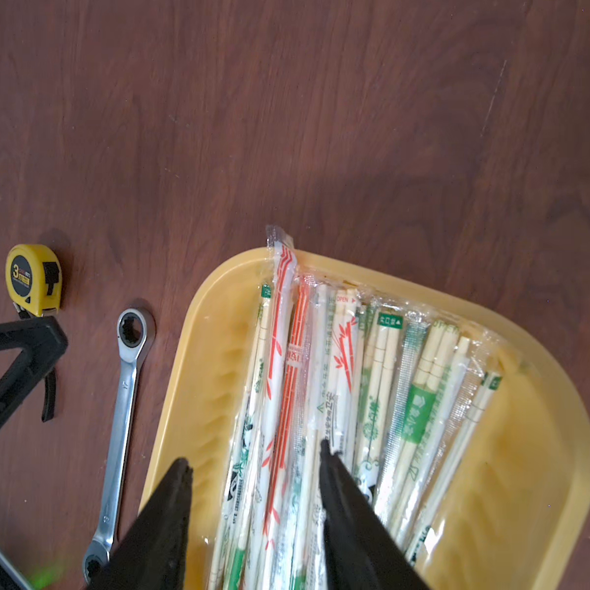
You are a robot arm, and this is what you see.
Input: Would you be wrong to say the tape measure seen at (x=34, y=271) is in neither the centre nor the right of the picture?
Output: No
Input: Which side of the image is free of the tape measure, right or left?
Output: Right
